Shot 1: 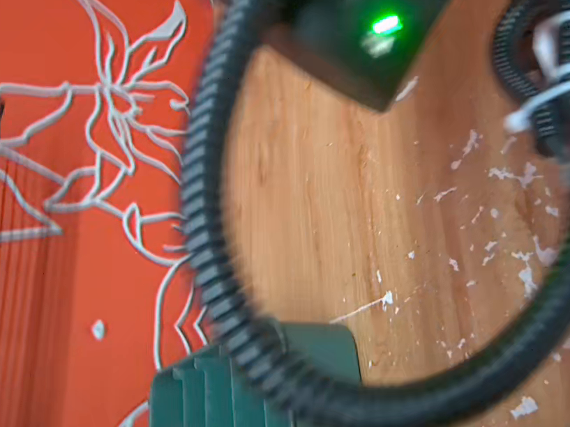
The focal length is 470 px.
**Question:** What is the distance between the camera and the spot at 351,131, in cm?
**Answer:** About 46.6 cm

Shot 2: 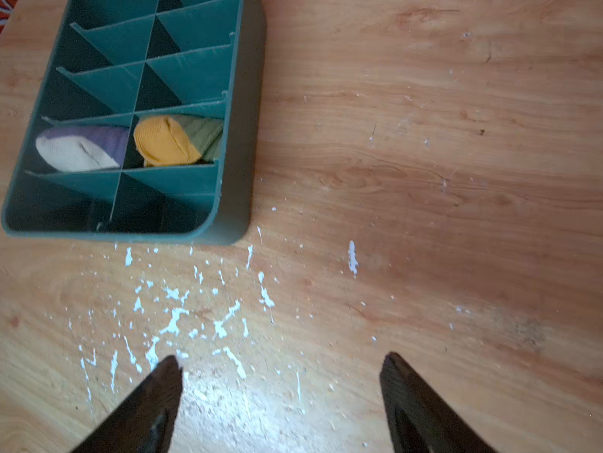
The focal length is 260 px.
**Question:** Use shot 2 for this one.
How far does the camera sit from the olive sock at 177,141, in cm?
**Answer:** About 22.8 cm

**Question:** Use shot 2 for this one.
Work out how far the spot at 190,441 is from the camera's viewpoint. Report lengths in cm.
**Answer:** About 23.8 cm

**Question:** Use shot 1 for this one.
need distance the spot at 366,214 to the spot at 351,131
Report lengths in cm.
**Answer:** About 8.5 cm

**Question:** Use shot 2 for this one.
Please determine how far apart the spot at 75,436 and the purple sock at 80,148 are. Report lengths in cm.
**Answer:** About 27.7 cm

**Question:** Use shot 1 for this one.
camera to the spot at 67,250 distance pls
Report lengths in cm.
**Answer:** About 66.5 cm

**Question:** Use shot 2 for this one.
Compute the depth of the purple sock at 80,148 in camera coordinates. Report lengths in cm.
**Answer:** About 24.1 cm

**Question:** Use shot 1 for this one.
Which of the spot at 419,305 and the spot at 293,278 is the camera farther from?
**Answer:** The spot at 293,278

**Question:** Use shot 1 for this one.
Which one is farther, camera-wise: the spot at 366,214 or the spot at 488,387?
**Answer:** The spot at 366,214

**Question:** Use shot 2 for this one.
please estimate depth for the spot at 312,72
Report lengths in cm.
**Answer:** About 29.9 cm

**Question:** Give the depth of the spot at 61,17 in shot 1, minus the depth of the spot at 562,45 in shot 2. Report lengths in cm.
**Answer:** 47.5 cm

